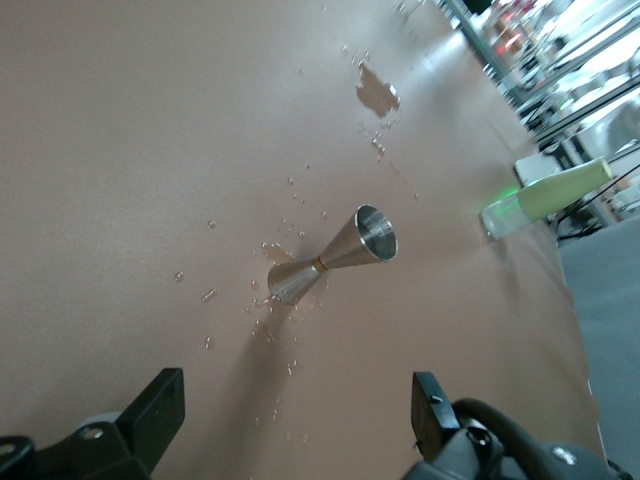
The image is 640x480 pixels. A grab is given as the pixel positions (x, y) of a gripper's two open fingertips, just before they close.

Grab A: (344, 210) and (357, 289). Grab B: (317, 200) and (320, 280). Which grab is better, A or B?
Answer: A

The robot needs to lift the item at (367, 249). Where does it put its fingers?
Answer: [[330, 211], [372, 284]]

